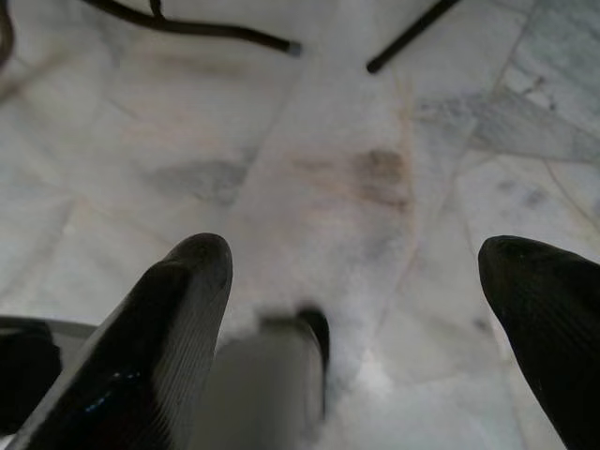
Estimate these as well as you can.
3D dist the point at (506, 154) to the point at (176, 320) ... 69.6 cm
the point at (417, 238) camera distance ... 63.6 cm
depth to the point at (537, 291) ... 7.4 cm
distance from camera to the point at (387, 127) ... 66.0 cm
